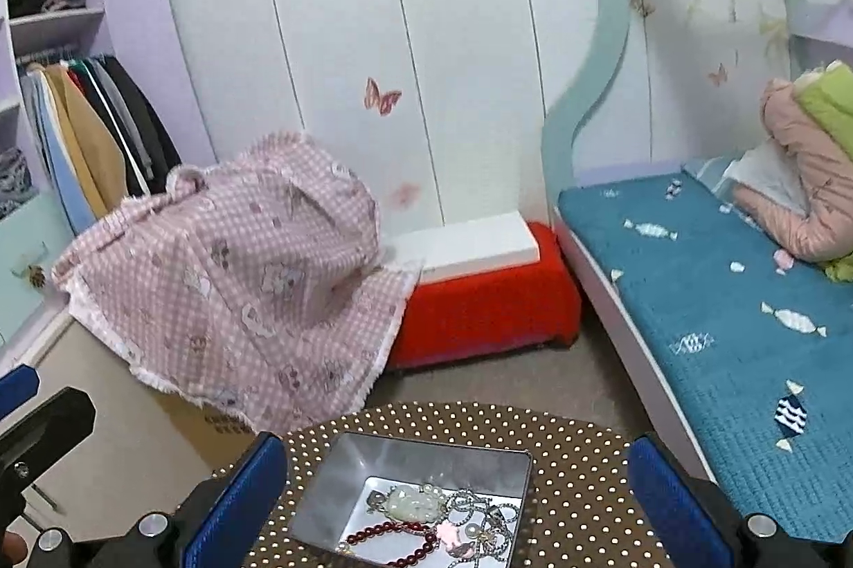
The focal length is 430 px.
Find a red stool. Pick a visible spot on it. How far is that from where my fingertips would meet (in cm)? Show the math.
Where the fingertips would meet: pixel (460, 434), depth ≈ 12.9 cm
Red stool: pixel (512, 308), depth ≈ 130.4 cm
Forward = object depth - fingertip depth = 130.4 - 12.9 = 117.5 cm
Right of the fingertips ≈ 16.9 cm
Down from the fingertips ≈ -6.3 cm
Distance = sqrt(forward^2 + right^2 + down^2) = sqrt(117.5^2 + 16.9^2 + (-6.3)^2) = 118.9 cm
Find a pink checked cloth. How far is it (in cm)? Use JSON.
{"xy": [239, 289], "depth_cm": 77.9}
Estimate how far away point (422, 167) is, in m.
1.39
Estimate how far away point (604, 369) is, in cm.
132.6
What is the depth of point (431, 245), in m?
1.39
